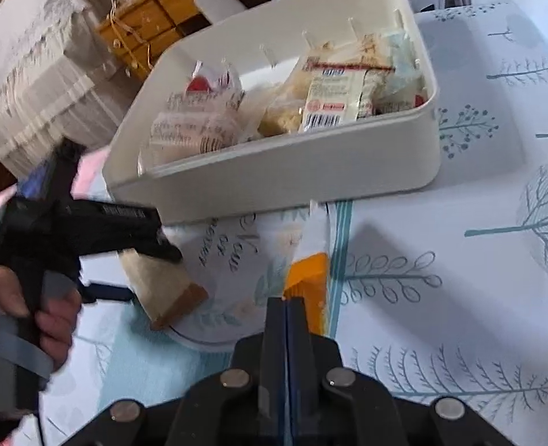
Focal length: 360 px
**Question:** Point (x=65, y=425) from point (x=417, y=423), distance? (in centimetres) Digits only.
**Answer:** 41.4

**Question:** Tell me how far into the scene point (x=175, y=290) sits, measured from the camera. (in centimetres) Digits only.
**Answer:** 29.5

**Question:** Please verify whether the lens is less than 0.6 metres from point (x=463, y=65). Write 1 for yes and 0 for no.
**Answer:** 1

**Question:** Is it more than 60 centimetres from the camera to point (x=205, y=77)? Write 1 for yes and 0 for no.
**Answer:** 0

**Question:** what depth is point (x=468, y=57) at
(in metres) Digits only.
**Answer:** 0.304

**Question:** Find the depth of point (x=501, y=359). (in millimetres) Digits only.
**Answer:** 176

